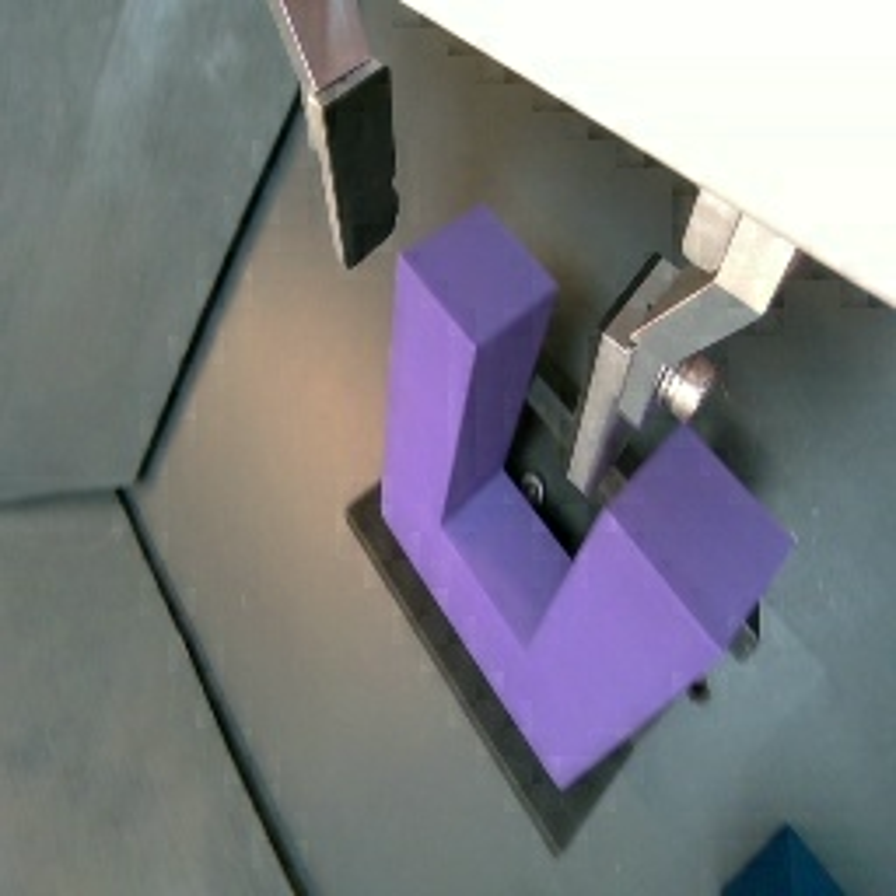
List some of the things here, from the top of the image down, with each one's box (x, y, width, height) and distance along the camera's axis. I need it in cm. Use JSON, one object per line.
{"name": "purple U-shaped block", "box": [382, 210, 409, 578], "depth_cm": 13.8}
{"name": "black metal base plate", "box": [346, 486, 284, 368], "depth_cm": 17.9}

